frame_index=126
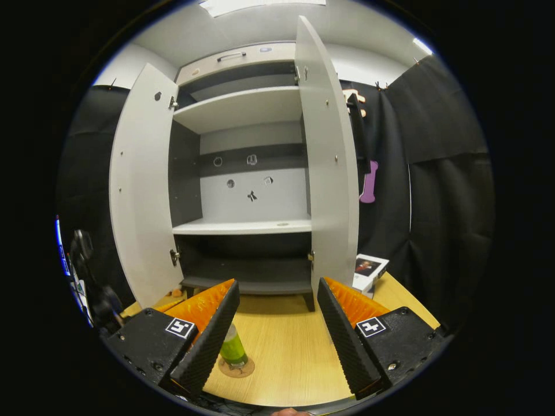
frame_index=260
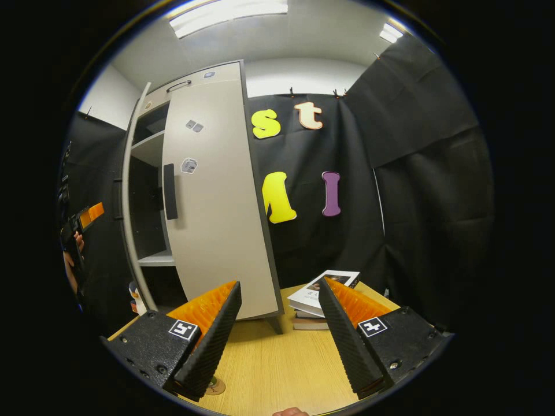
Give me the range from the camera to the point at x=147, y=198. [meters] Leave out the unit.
0.710
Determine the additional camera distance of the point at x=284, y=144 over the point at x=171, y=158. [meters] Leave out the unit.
0.650
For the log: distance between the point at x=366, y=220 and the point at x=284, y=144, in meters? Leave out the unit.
0.762
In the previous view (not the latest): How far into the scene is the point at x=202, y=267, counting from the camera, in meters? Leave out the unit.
0.739
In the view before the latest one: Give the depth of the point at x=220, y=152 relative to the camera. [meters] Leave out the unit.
0.828
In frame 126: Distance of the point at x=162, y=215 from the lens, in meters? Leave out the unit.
0.557
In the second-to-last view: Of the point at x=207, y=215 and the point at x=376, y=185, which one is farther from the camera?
point at x=376, y=185
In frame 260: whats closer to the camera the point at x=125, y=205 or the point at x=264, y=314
point at x=264, y=314
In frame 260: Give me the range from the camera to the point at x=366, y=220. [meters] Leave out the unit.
1.105
